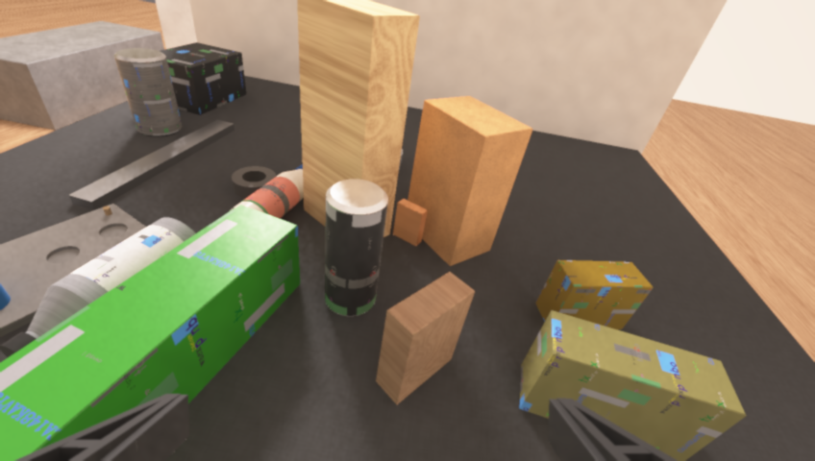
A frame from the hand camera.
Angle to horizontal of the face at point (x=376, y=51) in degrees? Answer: 90 deg
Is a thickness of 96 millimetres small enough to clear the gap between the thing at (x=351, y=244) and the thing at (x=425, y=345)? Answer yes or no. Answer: no
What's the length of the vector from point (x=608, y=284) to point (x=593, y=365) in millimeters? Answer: 123 millimetres
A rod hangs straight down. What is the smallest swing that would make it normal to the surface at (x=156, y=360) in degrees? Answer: 90 deg
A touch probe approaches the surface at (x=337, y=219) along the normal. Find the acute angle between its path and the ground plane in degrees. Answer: 0 deg
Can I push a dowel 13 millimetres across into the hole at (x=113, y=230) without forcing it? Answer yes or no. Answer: yes
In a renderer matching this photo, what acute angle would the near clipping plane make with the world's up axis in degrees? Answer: 37 deg
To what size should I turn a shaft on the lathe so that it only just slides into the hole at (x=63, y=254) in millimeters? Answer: 27 millimetres
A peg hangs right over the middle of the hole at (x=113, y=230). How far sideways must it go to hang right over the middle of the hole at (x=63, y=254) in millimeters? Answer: 50 millimetres
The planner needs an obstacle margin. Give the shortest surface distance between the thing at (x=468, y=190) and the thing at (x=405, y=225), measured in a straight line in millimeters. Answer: 5 millimetres
